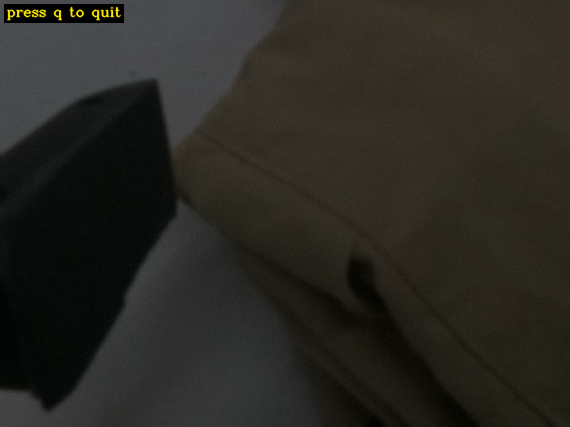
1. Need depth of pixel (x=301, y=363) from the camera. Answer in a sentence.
It's about 13.4 centimetres away.
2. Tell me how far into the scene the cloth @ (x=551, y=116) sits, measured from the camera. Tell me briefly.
Maybe 9.8 centimetres.
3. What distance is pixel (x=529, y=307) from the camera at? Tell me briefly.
Somewhere near 8.7 centimetres.
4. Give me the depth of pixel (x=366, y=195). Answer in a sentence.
Its depth is about 9.4 centimetres.
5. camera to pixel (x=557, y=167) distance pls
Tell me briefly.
Roughly 9.4 centimetres from the viewpoint.
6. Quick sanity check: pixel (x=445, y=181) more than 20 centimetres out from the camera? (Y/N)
N
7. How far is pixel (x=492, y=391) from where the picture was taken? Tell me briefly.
Depth: 8.2 centimetres.
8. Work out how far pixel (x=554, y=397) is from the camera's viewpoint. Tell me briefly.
Roughly 8.4 centimetres from the viewpoint.
